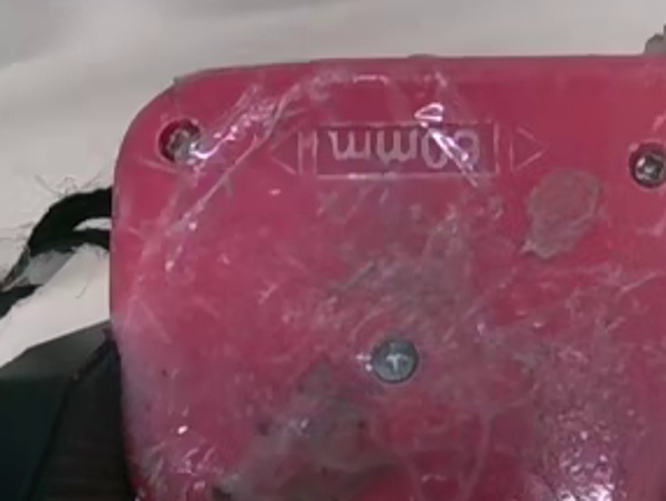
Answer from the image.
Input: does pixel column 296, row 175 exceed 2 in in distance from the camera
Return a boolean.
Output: True
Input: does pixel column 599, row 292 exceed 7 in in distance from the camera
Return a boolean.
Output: False
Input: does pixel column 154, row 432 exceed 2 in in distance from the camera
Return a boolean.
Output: True
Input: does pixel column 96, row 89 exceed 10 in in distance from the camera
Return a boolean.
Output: False
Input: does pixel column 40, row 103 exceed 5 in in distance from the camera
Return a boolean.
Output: True
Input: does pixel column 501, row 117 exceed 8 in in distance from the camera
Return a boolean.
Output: False
